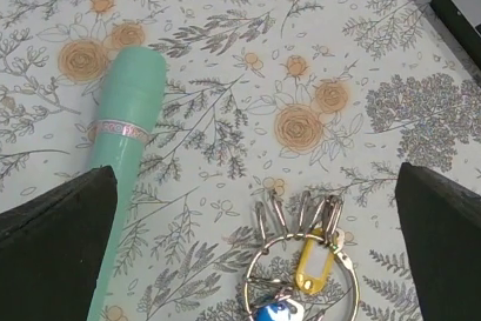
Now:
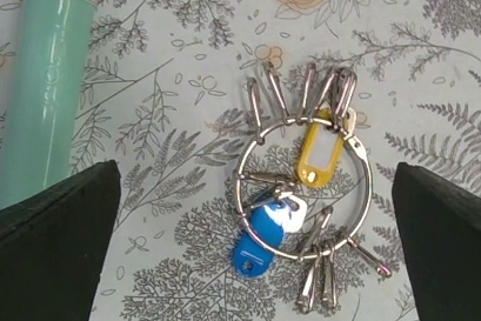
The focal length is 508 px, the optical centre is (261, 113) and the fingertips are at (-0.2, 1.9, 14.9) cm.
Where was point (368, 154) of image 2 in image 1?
[355, 267]
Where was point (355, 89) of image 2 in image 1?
[343, 213]
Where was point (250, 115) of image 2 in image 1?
[258, 232]
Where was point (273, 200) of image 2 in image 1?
[274, 302]
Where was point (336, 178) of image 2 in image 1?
[329, 286]
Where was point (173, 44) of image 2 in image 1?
[200, 175]
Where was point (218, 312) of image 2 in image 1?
out of view
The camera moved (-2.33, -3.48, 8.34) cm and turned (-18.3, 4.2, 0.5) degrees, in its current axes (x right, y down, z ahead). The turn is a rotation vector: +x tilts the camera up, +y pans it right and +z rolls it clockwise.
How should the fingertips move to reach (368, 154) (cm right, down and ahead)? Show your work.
Match in image 1: (355, 267)
Lens distortion: small
Corrected for the turn = (355, 267) rotated by (18.3, -4.2, -0.5) degrees = (314, 99)
Shift in y = 99 - 154 = -55 px
Pixels from centre = 99 - 113 = -14 px
Depth = (focal length * move down - pixels from centre * move ahead) / shift = (508 * (-3.48) - (-14) * 8.34) / (-55) = (-1767.84 - (-116.76)) / (-55) = -1651.08 / (-55) = 30.0 cm
Right of the camera = (x - centre x) * depth / focal length = (368 - 261) * 30.0 / 508 = 6.3 cm
Down from the camera = (y - centre y) * depth / focal length = (154 - 113) * 30.0 / 508 = 2.4 cm
From the fingertips = (right, down, depth) - fingertips = (6.3, 2.4, 30.0) - (-0.2, 1.9, 14.9) = (6.5, 0.5, 15.1) cm
Between the fingers? no
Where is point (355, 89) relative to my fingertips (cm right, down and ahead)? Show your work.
Match in image 1: (343, 213)
Lens distortion: small
Corrected for the turn = (343, 213) rotated by (18.3, -4.2, -0.5) degrees = (304, 48)
Shift in x = 304 - 355 = -51 px
Pixels from centre = 304 - 261 = 43 px
Depth = (focal length * move right - pixels from centre * move ahead) / shift = (508 * (-2.33) - 43 * 8.34) / (-51) = (-1183.64 - 358.62) / (-51) = -1542.26 / (-51) = 30.2 cm
Right of the camera = (x - centre x) * depth / focal length = (355 - 261) * 30.2 / 508 = 5.6 cm
Down from the camera = (y - centre y) * depth / focal length = (89 - 113) * 30.2 / 508 = -1.4 cm
From the fingertips = (right, down, depth) - fingertips = (5.6, -1.4, 30.2) - (-0.2, 1.9, 14.9) = (5.8, -3.3, 15.3) cm
Between the fingers? no
